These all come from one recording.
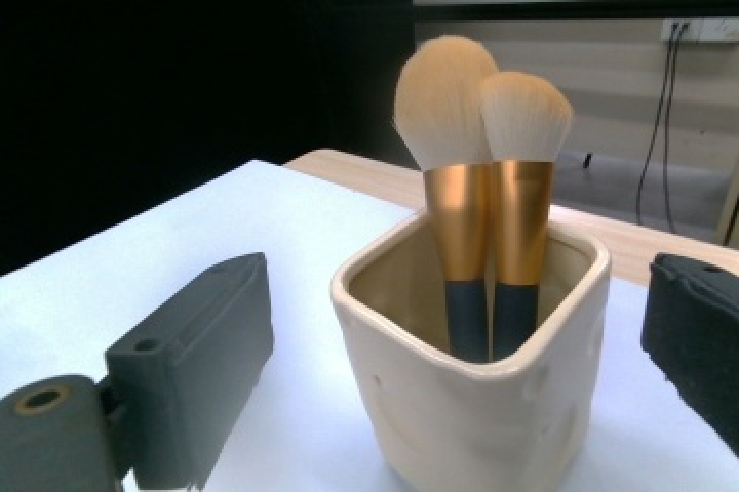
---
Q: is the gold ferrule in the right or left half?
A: Right
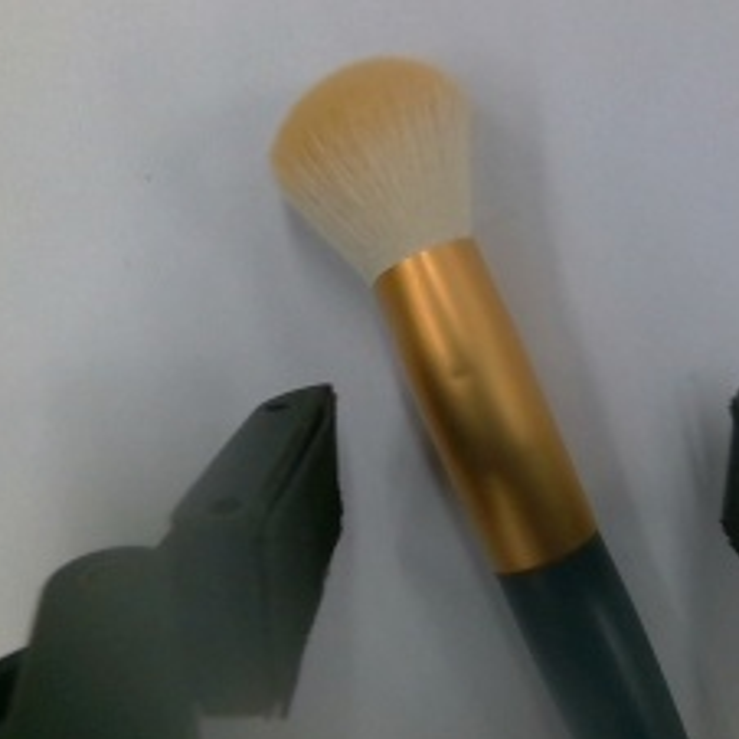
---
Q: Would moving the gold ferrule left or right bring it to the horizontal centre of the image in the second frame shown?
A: Left
